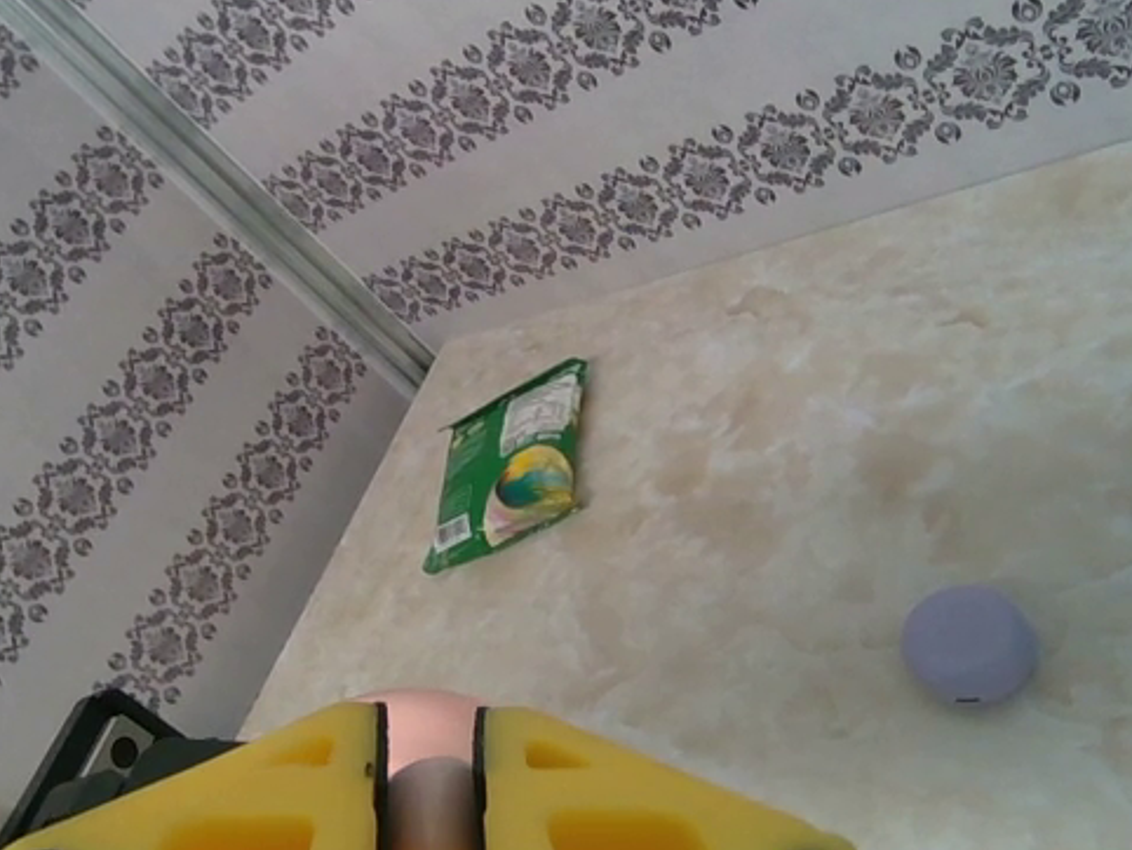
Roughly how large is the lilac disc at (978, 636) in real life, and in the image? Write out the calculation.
True span ≈ 5.0 cm
Opposite edges: (925, 690), (1013, 602)
Span in pixels = sqrt((1013 - 925)^2 + (690 - 602)^2) = 124 px
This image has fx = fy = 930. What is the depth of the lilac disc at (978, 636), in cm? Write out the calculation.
Distance = focal length * true span / span in pixels = 930 * 5.0 / 124 = 37.5 cm
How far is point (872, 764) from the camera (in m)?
0.38
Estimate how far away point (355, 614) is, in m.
0.73
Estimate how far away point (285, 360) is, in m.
0.89
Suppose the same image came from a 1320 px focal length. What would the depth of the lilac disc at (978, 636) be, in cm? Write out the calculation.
Distance = focal length * true span / span in pixels = 1320 * 5.0 / 124 = 53.2 cm
